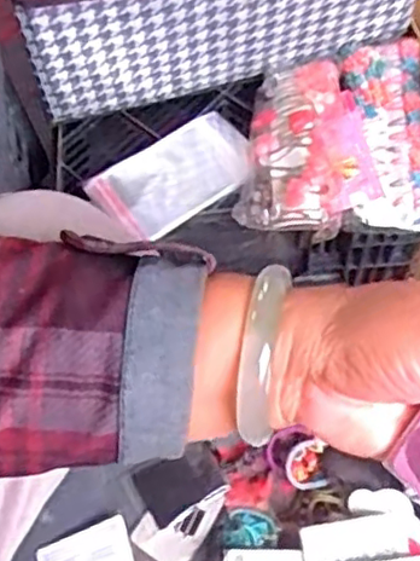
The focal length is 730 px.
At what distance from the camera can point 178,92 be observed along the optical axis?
2.516 ft

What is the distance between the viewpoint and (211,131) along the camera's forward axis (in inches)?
31.25

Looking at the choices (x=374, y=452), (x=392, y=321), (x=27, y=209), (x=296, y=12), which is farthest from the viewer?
(x=296, y=12)

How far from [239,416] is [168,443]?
3.2cm

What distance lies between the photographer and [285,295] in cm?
30.7

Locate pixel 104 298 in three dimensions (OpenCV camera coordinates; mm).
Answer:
(-43, 7, 305)

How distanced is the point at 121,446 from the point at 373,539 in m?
0.46

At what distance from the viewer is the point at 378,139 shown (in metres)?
0.74

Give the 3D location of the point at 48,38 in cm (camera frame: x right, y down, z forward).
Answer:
(-14.7, -22.0, 64.9)

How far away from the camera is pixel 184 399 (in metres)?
0.30

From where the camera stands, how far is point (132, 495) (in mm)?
795

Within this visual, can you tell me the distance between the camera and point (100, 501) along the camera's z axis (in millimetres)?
796

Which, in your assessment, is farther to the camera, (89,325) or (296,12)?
(296,12)

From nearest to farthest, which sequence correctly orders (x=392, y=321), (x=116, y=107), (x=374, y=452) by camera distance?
(x=392, y=321) → (x=374, y=452) → (x=116, y=107)

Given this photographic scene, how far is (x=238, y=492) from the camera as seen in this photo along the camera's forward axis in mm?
796

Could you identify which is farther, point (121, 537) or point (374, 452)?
point (121, 537)

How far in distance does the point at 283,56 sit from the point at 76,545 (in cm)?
55.2

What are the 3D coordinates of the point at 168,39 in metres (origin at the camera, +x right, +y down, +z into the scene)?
(-0.040, -0.230, 0.677)

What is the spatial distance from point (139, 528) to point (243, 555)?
117 millimetres

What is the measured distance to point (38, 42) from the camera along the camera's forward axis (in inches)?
25.91

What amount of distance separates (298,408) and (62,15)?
454 millimetres

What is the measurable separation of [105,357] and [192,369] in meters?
0.04
